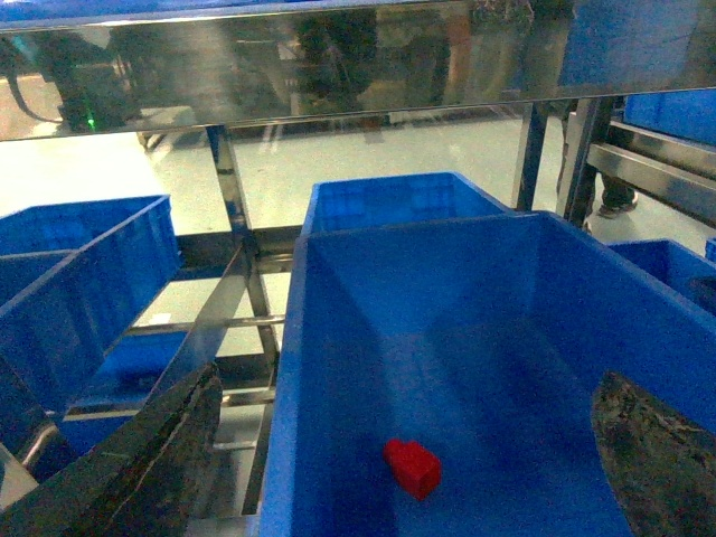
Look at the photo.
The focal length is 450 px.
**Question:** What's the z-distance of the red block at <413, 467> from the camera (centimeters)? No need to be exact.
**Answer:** 41 centimetres

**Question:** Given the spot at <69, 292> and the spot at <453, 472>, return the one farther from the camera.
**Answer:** The spot at <69, 292>

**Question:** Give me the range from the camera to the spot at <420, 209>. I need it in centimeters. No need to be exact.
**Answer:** 104 centimetres

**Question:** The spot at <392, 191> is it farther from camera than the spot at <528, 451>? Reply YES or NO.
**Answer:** YES

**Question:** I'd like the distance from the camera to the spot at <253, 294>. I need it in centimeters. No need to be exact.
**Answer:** 106 centimetres

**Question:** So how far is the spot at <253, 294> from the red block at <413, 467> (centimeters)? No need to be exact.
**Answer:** 73 centimetres

